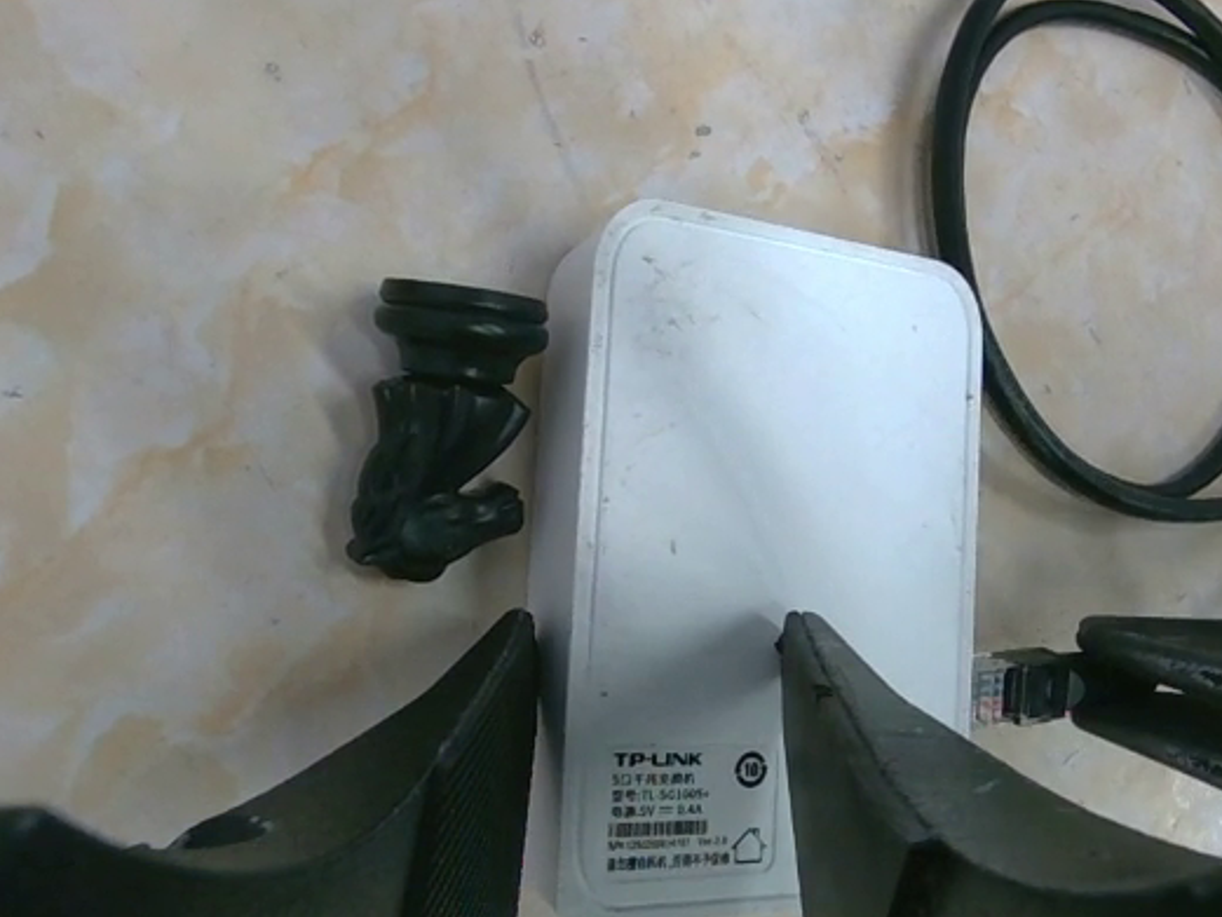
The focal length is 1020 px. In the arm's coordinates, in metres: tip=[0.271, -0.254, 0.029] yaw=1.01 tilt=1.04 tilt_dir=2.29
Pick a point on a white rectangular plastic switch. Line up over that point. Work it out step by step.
White rectangular plastic switch: pixel (761, 362)
Spot straight below the gripper: (663, 640)
Gap right in the image ~ 0.011 m
Gap up in the image ~ 0.041 m
Image right, in the arm's axes = (cos(yaw), sin(yaw)) = (cos(1.01), sin(1.01)) = (0.532, 0.847)
Image up, in the arm's axes = (-sin(yaw), cos(yaw)) = (-0.847, 0.532)
Move = gap right * image right + gap up * image up = 0.011 * (0.532, 0.847) + 0.041 * (-0.847, 0.532) = (-0.029, 0.031) m
New position = tip + move = (0.271, -0.254) + (-0.029, 0.031) = (0.242, -0.223) m
Distance to move = sqrt((-0.029)**2 + 0.031**2) = 0.042 m
Lined up before moving (within 0.02 m)? 0.042 >= 0.02, so no
